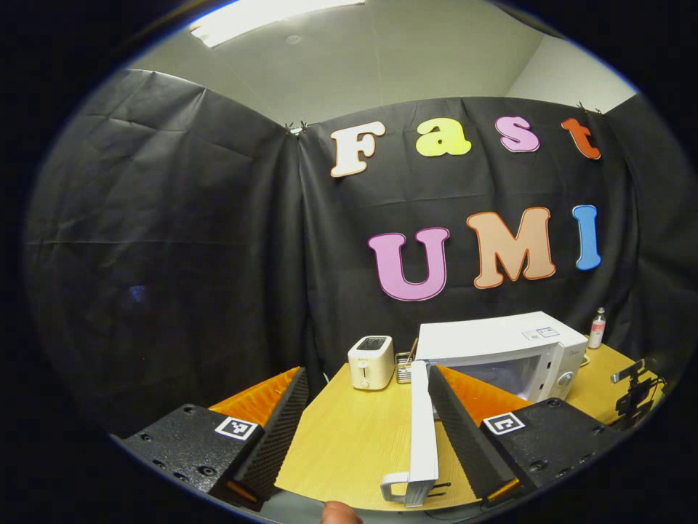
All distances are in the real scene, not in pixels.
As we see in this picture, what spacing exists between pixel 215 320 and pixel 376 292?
1.931ft

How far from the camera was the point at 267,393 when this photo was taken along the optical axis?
10.5cm

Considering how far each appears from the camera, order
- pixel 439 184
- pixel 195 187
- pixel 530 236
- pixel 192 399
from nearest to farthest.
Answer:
pixel 192 399, pixel 195 187, pixel 530 236, pixel 439 184

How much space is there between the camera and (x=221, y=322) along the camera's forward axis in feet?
1.93

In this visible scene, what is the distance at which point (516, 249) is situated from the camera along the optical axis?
667 millimetres

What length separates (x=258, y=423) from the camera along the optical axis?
7.5cm

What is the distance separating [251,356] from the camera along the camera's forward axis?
0.64 metres

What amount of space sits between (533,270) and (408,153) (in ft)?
2.40

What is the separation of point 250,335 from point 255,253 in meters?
0.32

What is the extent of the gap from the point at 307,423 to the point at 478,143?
1.27 m

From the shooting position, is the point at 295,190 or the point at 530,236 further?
the point at 295,190

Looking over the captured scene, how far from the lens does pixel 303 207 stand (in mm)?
1043

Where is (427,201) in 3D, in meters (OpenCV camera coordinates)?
(0.300, -0.268, 0.831)

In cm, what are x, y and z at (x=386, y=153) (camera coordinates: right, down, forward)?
(15.8, -54.6, 92.3)

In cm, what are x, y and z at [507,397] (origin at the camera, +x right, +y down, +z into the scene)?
(7.9, 7.9, 7.8)

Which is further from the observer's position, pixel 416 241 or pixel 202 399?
pixel 416 241

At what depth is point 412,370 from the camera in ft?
1.26

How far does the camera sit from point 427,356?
422 mm

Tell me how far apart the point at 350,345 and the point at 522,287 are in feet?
2.39

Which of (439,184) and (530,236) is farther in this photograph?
(439,184)

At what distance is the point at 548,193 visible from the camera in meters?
0.60

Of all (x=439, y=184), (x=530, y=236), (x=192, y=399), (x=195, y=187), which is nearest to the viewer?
(x=192, y=399)

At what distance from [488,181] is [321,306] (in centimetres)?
89.5
